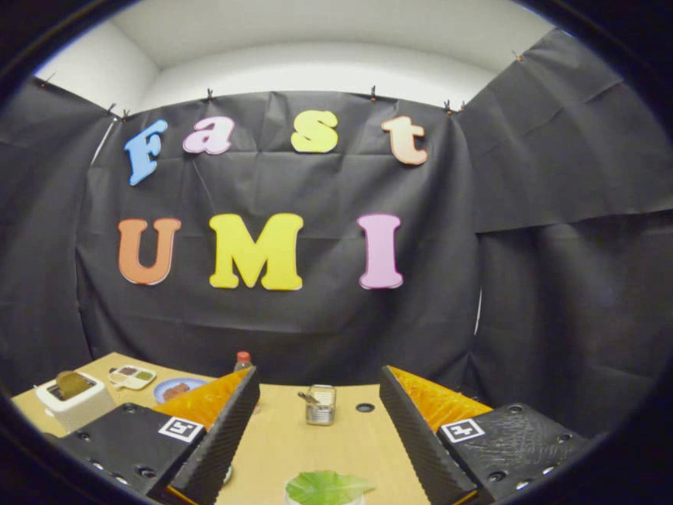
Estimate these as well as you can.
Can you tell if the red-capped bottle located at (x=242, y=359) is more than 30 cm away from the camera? yes
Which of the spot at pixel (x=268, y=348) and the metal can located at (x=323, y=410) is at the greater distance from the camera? The spot at pixel (x=268, y=348) is the farther one.
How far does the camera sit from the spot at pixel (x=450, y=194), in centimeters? About 95.6 cm from the camera.
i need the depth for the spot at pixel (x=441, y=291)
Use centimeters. I'd estimate 93.6 cm.
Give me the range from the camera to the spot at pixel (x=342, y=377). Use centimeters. About 91.0 cm from the camera.
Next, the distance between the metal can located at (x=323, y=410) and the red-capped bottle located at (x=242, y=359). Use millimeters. I'd say 266 mm.
